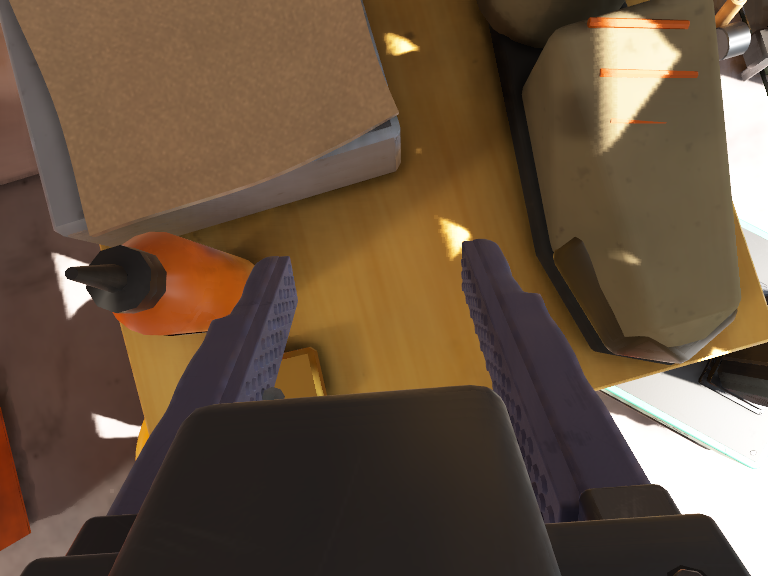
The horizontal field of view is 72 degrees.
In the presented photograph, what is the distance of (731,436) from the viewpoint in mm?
944

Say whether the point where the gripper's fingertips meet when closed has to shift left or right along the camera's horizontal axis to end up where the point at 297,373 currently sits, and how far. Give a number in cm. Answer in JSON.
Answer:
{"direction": "left", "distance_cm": 4.5}

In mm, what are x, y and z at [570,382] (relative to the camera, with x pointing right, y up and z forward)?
(35, -18, 98)

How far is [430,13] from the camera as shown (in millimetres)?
308

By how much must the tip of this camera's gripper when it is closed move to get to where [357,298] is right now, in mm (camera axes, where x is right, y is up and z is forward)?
(-13, -11, 134)

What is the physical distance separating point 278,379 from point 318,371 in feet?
0.07

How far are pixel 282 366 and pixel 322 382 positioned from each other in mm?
24

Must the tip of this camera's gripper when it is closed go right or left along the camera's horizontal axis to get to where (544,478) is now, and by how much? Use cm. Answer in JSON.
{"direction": "right", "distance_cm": 2.7}

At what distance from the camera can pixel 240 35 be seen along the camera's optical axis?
24.0cm

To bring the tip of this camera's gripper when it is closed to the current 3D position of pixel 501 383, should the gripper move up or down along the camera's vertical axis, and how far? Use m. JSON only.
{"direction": "down", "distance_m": 0.025}

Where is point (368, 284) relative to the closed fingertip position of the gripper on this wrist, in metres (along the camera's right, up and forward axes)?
(-0.007, -0.003, 0.134)

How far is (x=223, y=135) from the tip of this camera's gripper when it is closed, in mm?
118

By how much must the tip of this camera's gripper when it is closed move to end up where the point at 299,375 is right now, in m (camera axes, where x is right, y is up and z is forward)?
(-0.044, -0.053, 0.117)

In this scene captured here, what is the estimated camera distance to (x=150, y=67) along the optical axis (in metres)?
0.24

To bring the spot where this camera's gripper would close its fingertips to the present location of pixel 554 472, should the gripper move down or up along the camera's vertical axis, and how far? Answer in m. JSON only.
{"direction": "down", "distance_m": 0.034}

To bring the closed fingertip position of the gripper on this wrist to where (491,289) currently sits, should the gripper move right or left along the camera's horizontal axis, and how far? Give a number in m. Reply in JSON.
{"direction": "right", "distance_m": 0.029}

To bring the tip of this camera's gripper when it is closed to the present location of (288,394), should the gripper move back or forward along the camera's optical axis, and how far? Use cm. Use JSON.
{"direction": "forward", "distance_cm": 11.6}

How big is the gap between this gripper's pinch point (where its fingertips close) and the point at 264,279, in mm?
37

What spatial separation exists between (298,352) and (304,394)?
0.90 inches

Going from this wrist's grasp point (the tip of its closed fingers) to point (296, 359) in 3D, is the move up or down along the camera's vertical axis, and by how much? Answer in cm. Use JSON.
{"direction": "down", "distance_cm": 4.4}
